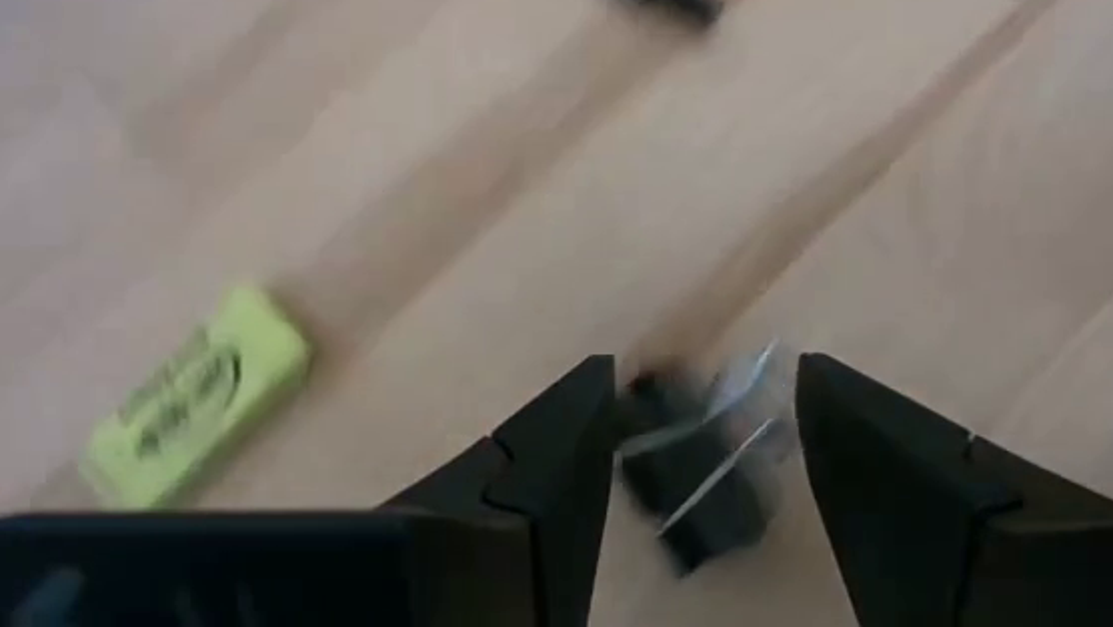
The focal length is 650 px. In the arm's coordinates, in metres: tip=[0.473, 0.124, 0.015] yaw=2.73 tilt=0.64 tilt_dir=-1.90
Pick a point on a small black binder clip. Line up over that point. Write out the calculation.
Small black binder clip: at (687, 477)
Going straight down, the gripper lands at: (702, 385)
Error right in the image ≈ -0.003 m
Error up in the image ≈ -0.016 m
Image right, in the arm's axes = (cos(yaw), sin(yaw)) = (cos(2.73), sin(2.73)) = (-0.916, 0.400)
Image up, in the arm's axes = (-sin(yaw), cos(yaw)) = (-0.400, -0.916)
Move = error right * image right + error up * image up = -0.003 * (-0.916, 0.400) + (-0.016) * (-0.400, -0.916) = (0.009, 0.013) m
Target = tip + move = (0.473, 0.124) + (0.009, 0.013) = (0.482, 0.137) m
Distance to move = sqrt(0.009^2 + 0.013^2) = 0.016 m
Already lined up (within 0.02 m)? 0.016 < 0.02, so yes
